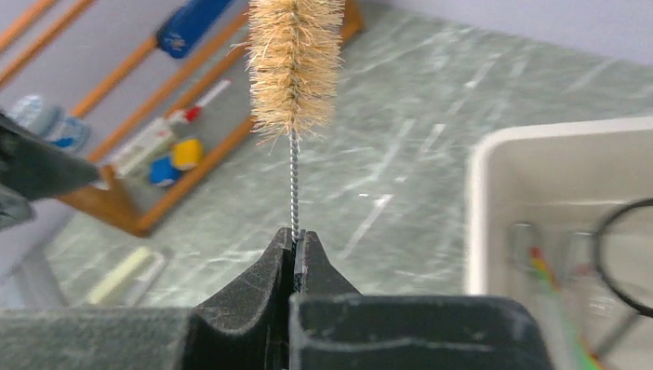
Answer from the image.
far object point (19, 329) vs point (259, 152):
point (259, 152)
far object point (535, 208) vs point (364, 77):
point (364, 77)
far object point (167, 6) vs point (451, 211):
point (167, 6)
